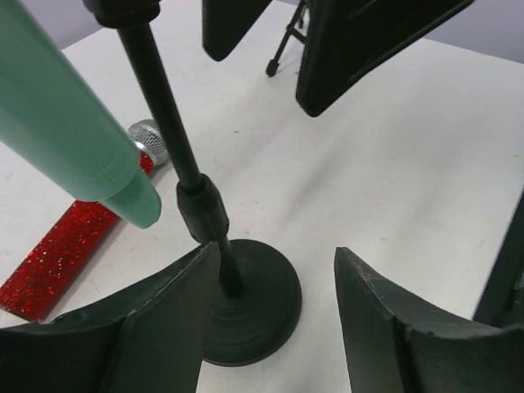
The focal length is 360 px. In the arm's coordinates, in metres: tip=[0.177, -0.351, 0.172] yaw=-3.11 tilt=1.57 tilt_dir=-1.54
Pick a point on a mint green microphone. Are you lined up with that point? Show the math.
Mint green microphone: pixel (55, 123)
Spot straight below the gripper: (288, 364)
Offset right in the image: about -0.065 m
Offset up in the image: about 0.009 m
Image right, in the arm's axes = (cos(yaw), sin(yaw)) = (cos(-3.11), sin(-3.11)) = (-1.000, -0.032)
Image up, in the arm's axes = (-sin(yaw), cos(yaw)) = (0.032, -1.000)
Move = offset right * image right + offset up * image up = -0.065 * (-1.000, -0.032) + 0.009 * (0.032, -1.000) = (0.065, -0.007) m
New position = tip + move = (0.177, -0.351) + (0.065, -0.007) = (0.242, -0.358) m
Length of the move = sqrt(0.065^2 + (-0.007)^2) = 0.065 m
Lined up (within 0.02 m)? 0.065 >= 0.02, so no
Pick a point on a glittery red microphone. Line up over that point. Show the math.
Glittery red microphone: pixel (34, 288)
Spot straight below the gripper: (288, 364)
Offset right in the image: about -0.208 m
Offset up in the image: about 0.050 m
Image right, in the arm's axes = (cos(yaw), sin(yaw)) = (cos(-3.11), sin(-3.11)) = (-1.000, -0.032)
Image up, in the arm's axes = (-sin(yaw), cos(yaw)) = (0.032, -1.000)
Move = offset right * image right + offset up * image up = -0.208 * (-1.000, -0.032) + 0.050 * (0.032, -1.000) = (0.210, -0.043) m
New position = tip + move = (0.177, -0.351) + (0.210, -0.043) = (0.387, -0.394) m
Length of the move = sqrt(0.210^2 + (-0.043)^2) = 0.214 m
Lined up before the move (within 0.02 m)? 0.214 >= 0.02, so no
